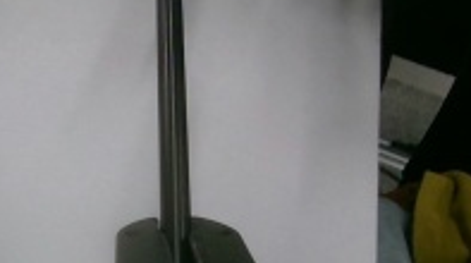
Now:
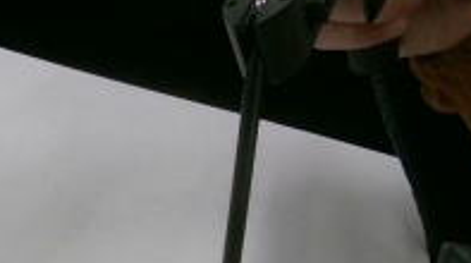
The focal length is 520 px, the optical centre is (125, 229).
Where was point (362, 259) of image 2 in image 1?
[314, 12]
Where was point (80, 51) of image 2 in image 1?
out of view
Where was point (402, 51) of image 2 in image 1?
out of view
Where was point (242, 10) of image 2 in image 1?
moved
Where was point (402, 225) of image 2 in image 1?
out of view
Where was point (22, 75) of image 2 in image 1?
out of view
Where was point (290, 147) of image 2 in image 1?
out of view
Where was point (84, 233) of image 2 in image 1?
out of view
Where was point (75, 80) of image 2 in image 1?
out of view
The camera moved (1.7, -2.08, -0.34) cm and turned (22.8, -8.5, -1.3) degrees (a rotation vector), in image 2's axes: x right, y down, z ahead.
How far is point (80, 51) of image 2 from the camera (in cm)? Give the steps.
Match in image 1: out of view, so can't triangulate
Depth ≈ 115.9 cm
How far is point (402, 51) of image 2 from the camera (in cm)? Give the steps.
Match in image 1: out of view, so can't triangulate
Depth ≈ 25.2 cm
